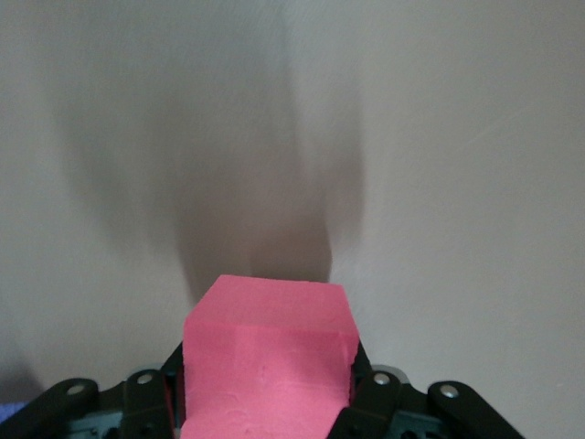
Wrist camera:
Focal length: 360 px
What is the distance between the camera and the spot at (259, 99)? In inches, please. 6.6 inches.
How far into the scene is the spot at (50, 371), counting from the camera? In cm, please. 19.9 centimetres.
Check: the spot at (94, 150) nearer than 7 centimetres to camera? No.
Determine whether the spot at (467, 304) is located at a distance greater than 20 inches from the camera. No.
